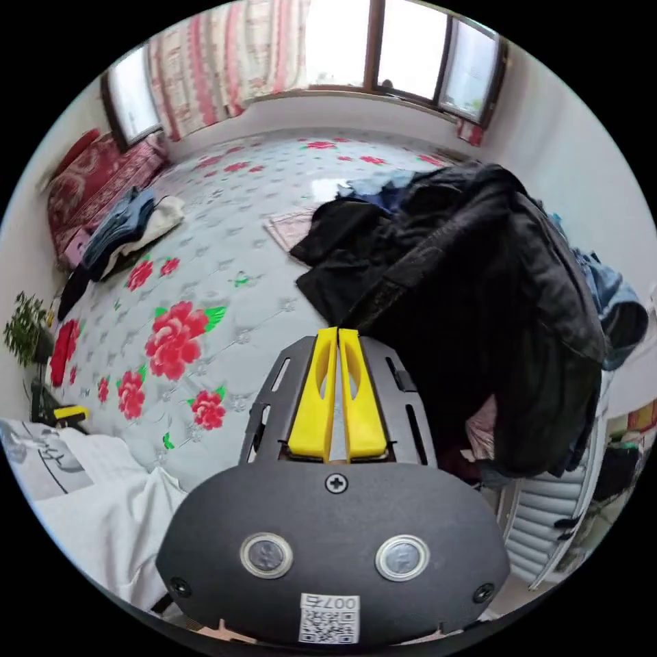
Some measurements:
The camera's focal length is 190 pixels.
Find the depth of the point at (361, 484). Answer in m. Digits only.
0.04
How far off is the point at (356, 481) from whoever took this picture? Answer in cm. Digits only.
4
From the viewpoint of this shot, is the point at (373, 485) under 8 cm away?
yes
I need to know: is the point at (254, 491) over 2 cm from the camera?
yes
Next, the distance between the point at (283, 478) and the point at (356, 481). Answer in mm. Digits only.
21
